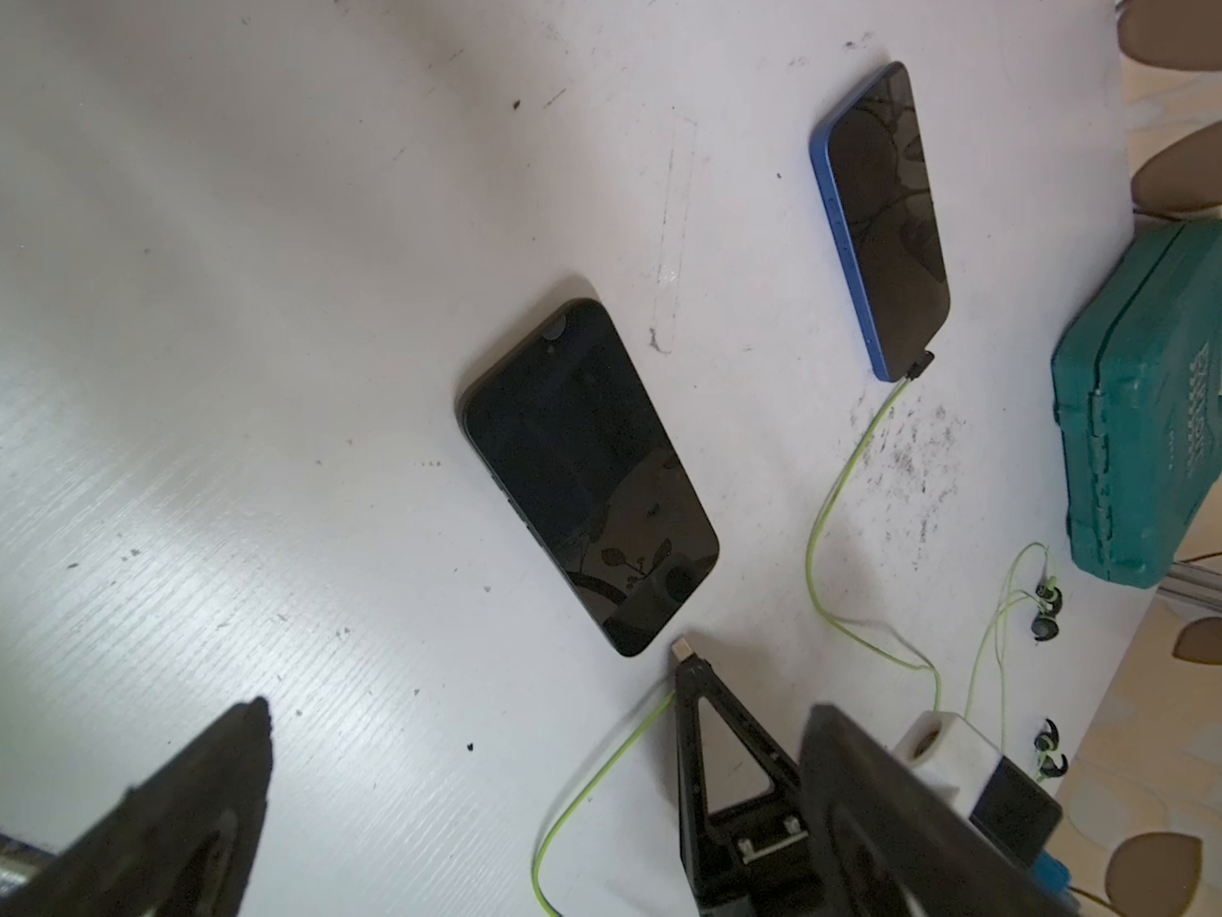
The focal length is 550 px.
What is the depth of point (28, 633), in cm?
14.9
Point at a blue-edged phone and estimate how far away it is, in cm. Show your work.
Position in the image: (867, 152)
Opposite edges: (855, 91), (908, 370)
Span in the image = √((908 − 855)² + (370 − 91)²) = 284 px
Actual span ≈ 14.8 cm
Depth = focal length × actual span / span in the image = 550 × 14.8 / 284 = 28.7 cm
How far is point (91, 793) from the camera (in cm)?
16.3
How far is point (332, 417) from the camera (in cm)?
17.8
